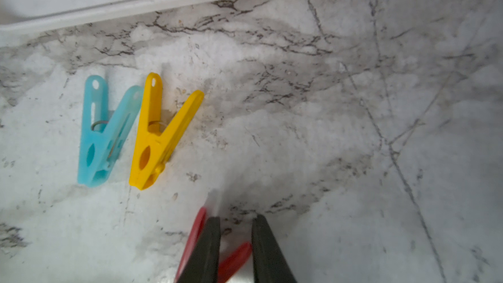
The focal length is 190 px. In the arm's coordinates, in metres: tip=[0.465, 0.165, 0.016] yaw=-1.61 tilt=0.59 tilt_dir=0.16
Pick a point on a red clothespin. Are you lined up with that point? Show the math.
Red clothespin: pixel (233, 258)
Spot straight below the gripper: (237, 227)
Gap right in the image ≈ -0.001 m
Gap up in the image ≈ -0.013 m
Image right, in the arm's axes = (cos(yaw), sin(yaw)) = (cos(-1.61), sin(-1.61)) = (-0.039, -0.999)
Image up, in the arm's axes = (-sin(yaw), cos(yaw)) = (0.999, -0.039)
Move = gap right × image right + gap up × image up = -0.001 × (-0.039, -0.999) + (-0.013) × (0.999, -0.039) = (-0.013, 0.002) m
Target = tip + move = (0.465, 0.165) + (-0.013, 0.002) = (0.452, 0.167) m
Distance to move = √((-0.013)² + 0.002²) = 0.013 m
Lined up (within 0.02 m)? 0.013 < 0.02, so yes
